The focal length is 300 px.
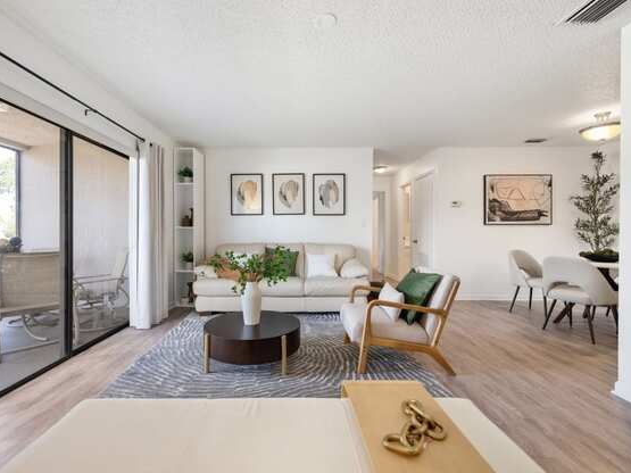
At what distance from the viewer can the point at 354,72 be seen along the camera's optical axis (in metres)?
2.56

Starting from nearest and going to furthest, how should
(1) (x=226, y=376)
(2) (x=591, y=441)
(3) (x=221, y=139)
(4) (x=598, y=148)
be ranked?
(2) (x=591, y=441) → (1) (x=226, y=376) → (3) (x=221, y=139) → (4) (x=598, y=148)

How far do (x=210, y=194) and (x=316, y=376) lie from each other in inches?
137

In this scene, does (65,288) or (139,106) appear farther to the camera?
(139,106)

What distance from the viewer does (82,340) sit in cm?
281

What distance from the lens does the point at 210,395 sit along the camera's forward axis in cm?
204

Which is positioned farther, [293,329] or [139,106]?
[139,106]

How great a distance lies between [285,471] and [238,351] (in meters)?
1.51

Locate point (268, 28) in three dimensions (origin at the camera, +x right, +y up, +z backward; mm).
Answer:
(-316, 1370, -1977)

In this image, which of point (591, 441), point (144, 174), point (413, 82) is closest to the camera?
point (591, 441)

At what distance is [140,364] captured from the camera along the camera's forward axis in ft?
8.06

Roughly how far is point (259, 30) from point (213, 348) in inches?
90.2

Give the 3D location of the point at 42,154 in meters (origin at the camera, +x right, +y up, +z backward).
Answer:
(-2.27, 0.68, -2.35)

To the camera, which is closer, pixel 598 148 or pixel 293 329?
pixel 293 329

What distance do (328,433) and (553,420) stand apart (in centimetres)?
177

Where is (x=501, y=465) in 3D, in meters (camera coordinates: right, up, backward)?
(0.53, -0.66, -0.91)

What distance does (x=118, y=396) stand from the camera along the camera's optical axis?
1971 mm

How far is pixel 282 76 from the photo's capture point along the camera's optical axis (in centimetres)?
259

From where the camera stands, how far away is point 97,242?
9.72ft

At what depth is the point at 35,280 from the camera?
7.76ft

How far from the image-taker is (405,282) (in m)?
2.86

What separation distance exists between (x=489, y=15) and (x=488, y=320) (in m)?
3.34

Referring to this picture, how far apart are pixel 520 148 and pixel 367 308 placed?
445cm
